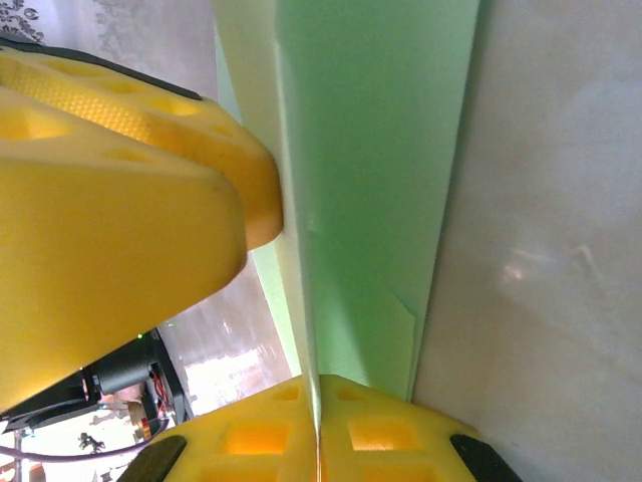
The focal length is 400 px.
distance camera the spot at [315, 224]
7.9cm.
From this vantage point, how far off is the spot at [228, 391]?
Estimated at 21.3cm.
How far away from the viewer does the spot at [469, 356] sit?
It's 6.3cm away.
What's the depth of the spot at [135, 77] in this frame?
Roughly 8.9cm.
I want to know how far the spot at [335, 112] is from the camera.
That's 6.7cm.
